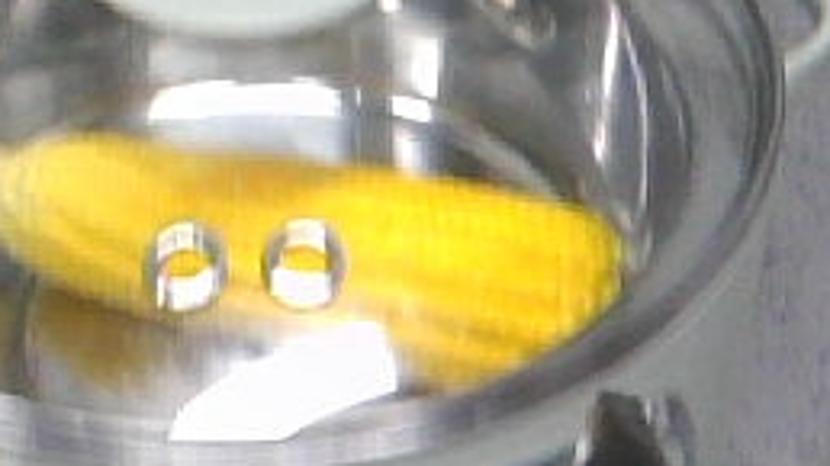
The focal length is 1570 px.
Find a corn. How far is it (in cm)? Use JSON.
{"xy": [477, 277], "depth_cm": 36.0}
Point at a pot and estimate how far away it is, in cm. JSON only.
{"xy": [371, 213], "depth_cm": 37.5}
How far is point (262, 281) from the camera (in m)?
0.377
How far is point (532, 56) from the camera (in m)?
0.416
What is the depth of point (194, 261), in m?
0.381
